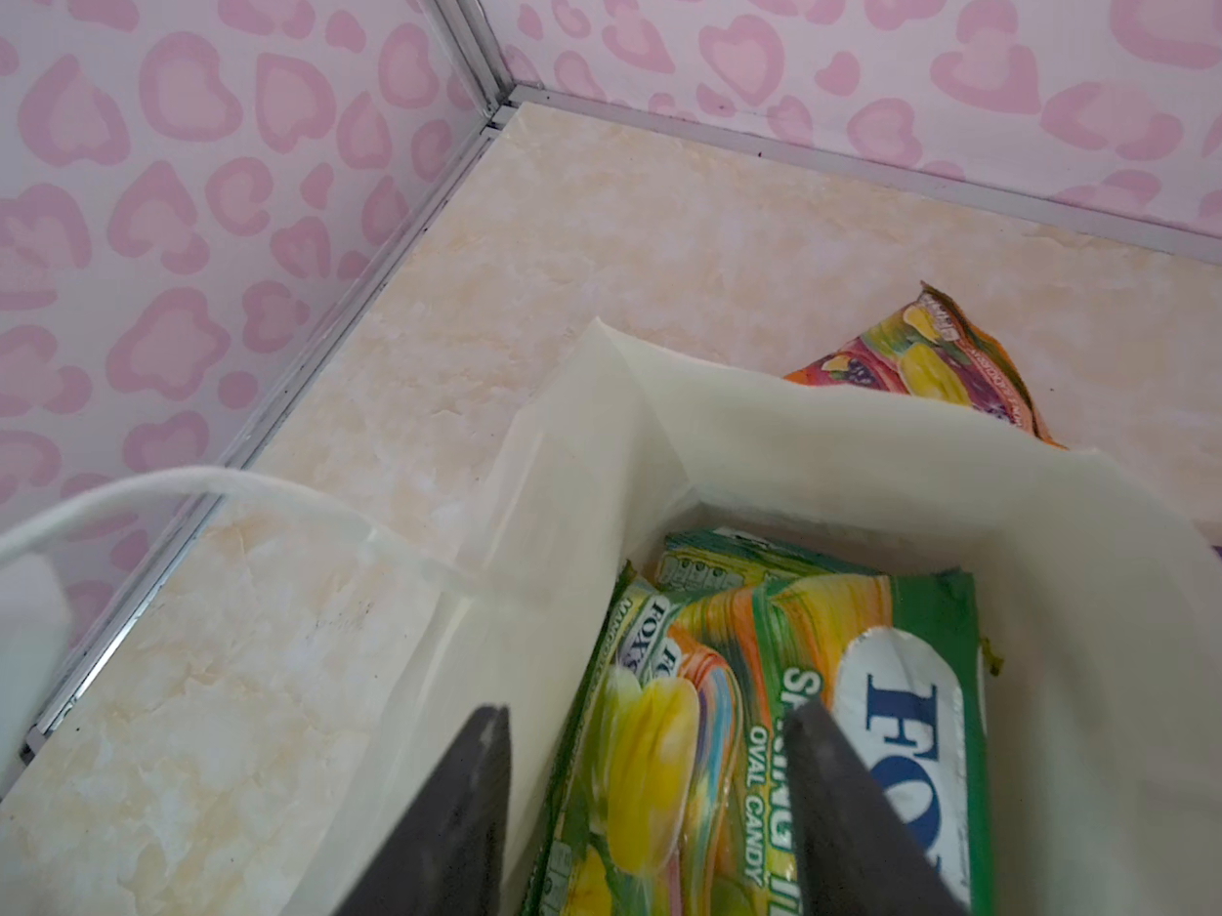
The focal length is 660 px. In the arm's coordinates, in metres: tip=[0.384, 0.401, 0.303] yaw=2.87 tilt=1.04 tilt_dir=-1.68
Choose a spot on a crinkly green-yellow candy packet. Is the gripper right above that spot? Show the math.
Crinkly green-yellow candy packet: at (747, 627)
Spot straight below the gripper: (745, 774)
Gap right in the image ≈ 0.004 m
Gap up in the image ≈ 0.039 m
Image right, in the arm's axes = (cos(yaw), sin(yaw)) = (cos(2.87), sin(2.87)) = (-0.963, 0.268)
Image up, in the arm's axes = (-sin(yaw), cos(yaw)) = (-0.268, -0.963)
Move = gap right * image right + gap up * image up = 0.004 * (-0.963, 0.268) + 0.039 * (-0.268, -0.963) = (-0.014, -0.036) m
Target = tip + move = (0.384, 0.401) + (-0.014, -0.036) = (0.370, 0.365) m
Distance to move = sqrt((-0.014)^2 + (-0.036)^2) = 0.039 m
Lined up (within 0.02 m)? 0.039 >= 0.02, so no
